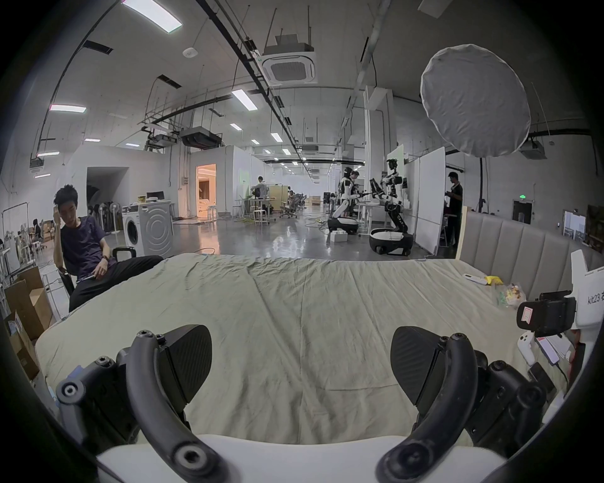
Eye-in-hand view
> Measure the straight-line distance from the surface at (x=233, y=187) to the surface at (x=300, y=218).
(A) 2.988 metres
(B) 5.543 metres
A
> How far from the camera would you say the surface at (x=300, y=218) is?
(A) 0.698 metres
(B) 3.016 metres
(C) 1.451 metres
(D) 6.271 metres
D
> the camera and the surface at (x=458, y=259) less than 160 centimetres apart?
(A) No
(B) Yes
B
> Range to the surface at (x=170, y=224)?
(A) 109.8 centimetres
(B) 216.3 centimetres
B
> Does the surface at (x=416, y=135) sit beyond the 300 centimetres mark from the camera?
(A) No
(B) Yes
B
